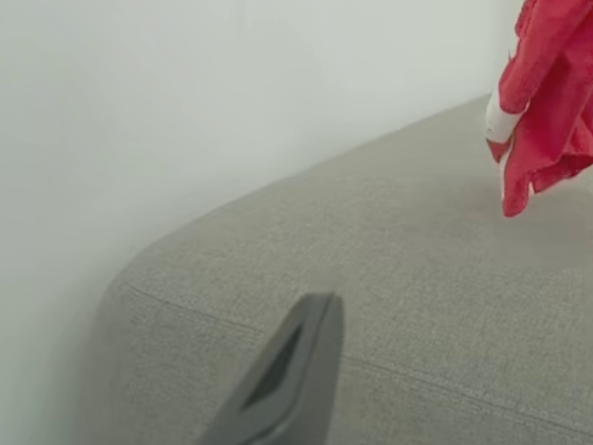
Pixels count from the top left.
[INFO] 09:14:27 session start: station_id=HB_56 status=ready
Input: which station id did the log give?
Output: The log gives station id HB_56.
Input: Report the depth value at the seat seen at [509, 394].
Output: Estimated at 38.0 cm.
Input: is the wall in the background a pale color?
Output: yes, it's pale
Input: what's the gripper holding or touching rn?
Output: nothing visible
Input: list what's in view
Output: red and white cloth, grey upholstered surface, pale wall, dark gripper finger
